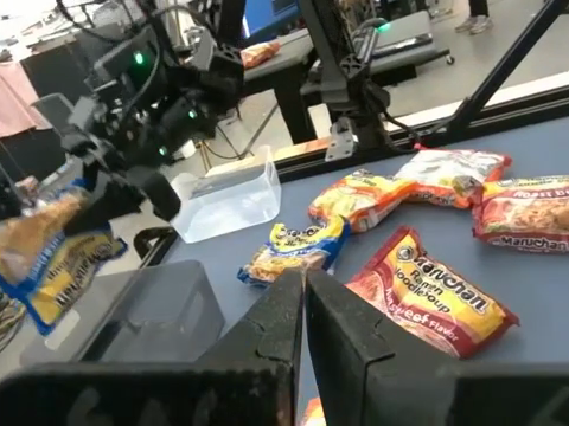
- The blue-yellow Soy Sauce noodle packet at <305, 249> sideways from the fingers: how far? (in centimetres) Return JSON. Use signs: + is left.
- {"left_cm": -3.3}
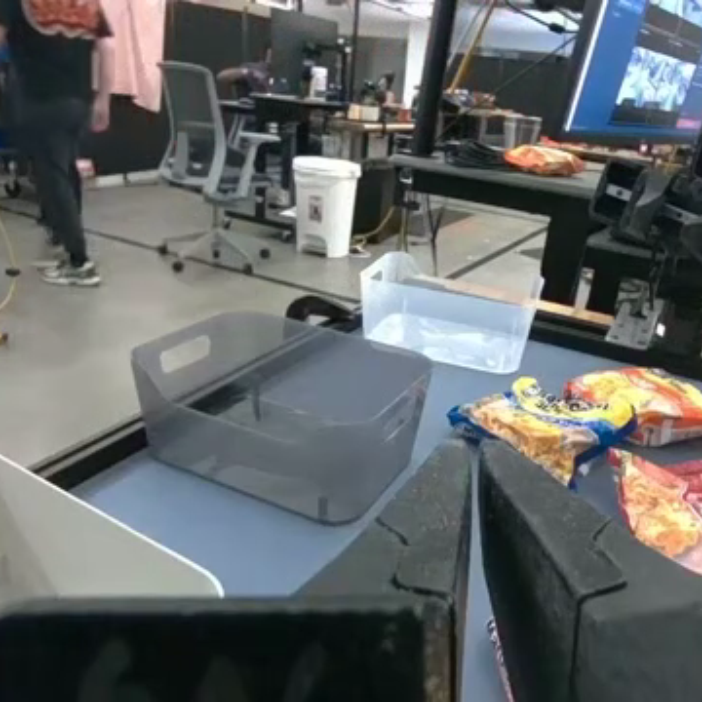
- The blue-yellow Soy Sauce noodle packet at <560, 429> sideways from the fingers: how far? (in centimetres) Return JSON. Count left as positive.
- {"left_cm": -10.0}
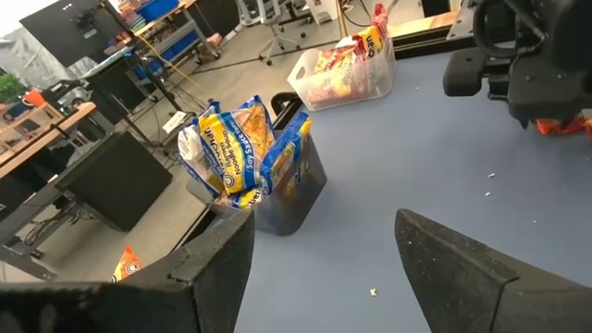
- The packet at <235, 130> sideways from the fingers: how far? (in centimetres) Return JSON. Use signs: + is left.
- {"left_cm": 10.7}
